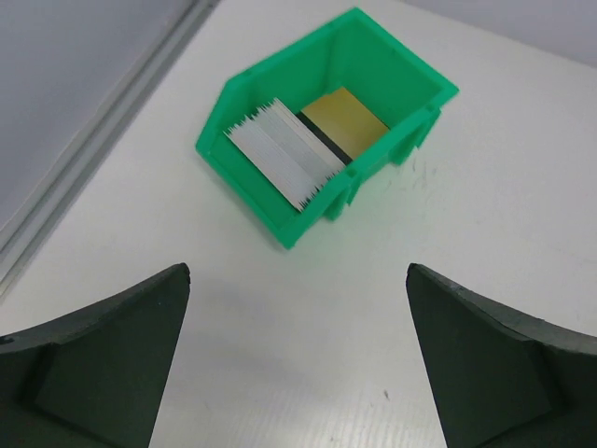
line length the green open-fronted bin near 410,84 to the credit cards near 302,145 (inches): 4.3
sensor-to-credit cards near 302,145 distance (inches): 11.1
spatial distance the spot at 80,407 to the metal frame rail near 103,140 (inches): 12.8
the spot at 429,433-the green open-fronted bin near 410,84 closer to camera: spot at 429,433
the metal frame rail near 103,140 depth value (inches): 13.6
